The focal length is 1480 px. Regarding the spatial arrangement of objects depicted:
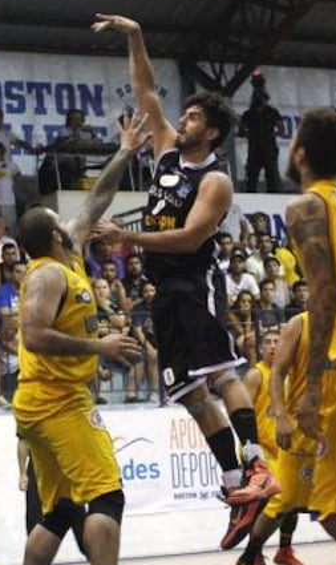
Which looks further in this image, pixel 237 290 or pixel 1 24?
pixel 1 24

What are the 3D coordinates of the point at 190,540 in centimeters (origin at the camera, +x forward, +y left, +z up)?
(1577, -24, -273)

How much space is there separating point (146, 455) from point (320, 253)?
10.4 m

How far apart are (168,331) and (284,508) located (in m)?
2.42

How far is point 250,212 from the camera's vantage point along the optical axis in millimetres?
22300

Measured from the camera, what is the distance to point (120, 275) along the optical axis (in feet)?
61.1

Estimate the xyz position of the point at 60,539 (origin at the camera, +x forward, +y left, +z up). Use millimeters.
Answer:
(7335, 531, -1266)

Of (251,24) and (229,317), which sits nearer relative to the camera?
(229,317)

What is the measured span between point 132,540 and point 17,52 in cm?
1106

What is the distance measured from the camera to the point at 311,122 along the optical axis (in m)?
5.63

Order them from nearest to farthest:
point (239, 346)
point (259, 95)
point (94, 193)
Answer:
1. point (94, 193)
2. point (239, 346)
3. point (259, 95)

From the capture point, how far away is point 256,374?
11805 mm

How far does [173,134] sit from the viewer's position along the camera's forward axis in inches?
327

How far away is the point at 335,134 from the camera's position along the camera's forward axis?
560 cm

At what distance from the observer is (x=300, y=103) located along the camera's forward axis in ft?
87.1

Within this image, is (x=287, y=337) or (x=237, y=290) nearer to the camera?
(x=287, y=337)

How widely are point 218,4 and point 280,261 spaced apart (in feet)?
23.3

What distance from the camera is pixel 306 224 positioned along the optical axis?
5463mm

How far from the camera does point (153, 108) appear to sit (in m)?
8.29

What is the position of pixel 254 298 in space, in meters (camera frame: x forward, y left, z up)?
(17.93, -1.04, -0.19)

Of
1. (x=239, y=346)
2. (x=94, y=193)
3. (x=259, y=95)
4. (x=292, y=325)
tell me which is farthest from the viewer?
(x=259, y=95)

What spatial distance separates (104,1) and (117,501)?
60.8ft

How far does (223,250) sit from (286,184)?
646cm
